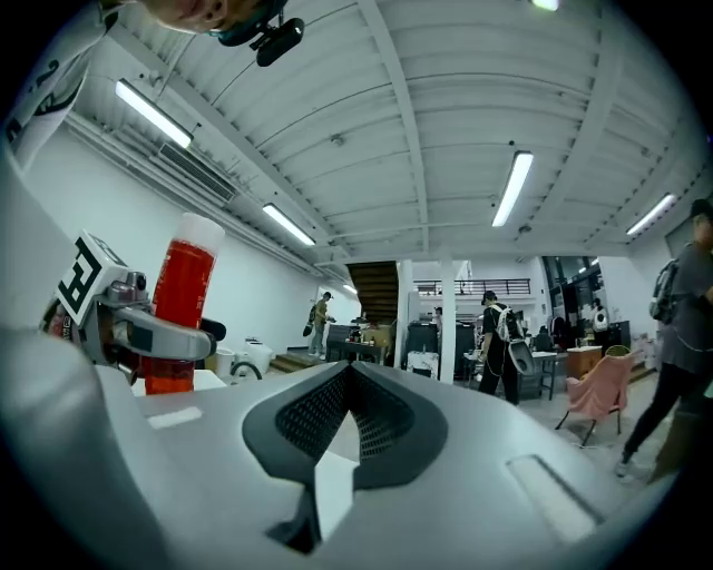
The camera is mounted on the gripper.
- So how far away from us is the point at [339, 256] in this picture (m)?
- Around 4.113 metres.
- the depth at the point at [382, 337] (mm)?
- It's roughly 2970 millimetres from the lens.
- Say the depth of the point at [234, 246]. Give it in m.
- Looks like 2.823 metres.
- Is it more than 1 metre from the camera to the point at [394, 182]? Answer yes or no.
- yes
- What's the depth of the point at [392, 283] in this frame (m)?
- It's roughly 4.284 metres from the lens.
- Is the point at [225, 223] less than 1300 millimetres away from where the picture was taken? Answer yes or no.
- no
